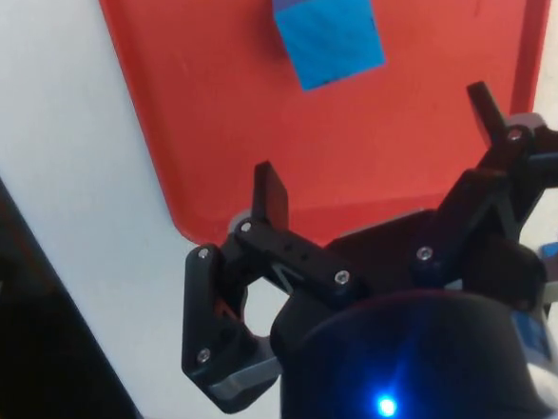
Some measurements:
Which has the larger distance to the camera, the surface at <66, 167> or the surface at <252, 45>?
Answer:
The surface at <66, 167>
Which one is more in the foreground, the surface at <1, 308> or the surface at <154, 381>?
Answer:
The surface at <154, 381>
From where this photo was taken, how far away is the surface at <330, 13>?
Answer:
About 0.31 m
